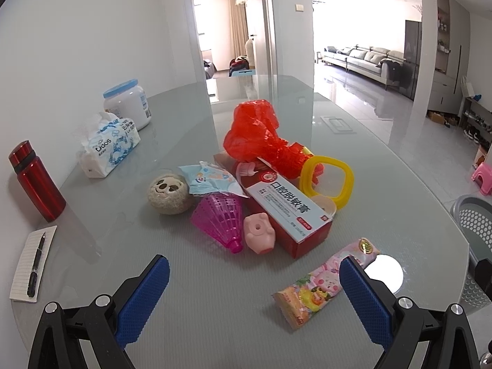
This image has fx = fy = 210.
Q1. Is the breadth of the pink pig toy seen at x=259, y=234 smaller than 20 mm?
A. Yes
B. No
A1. B

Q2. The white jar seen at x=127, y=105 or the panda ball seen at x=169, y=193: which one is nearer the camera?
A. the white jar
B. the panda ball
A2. B

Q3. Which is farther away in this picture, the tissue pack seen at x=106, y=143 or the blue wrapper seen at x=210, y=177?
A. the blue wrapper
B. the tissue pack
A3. B

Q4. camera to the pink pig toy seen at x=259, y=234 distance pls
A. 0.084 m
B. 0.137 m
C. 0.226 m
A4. C

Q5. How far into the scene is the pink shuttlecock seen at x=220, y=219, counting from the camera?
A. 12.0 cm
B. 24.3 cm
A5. B

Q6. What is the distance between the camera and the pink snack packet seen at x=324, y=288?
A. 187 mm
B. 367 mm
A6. A

